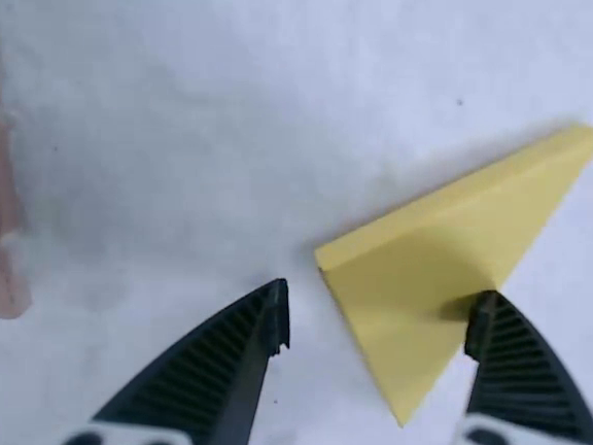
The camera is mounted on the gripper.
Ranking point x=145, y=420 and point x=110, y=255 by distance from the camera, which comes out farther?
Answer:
Point x=110, y=255
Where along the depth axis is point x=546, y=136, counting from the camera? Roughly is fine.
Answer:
11 cm
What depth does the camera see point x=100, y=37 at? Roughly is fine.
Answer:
10 cm
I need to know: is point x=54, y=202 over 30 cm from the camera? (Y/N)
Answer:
N
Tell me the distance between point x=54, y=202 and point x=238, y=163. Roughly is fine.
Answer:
5 cm
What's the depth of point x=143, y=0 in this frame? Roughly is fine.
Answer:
10 cm
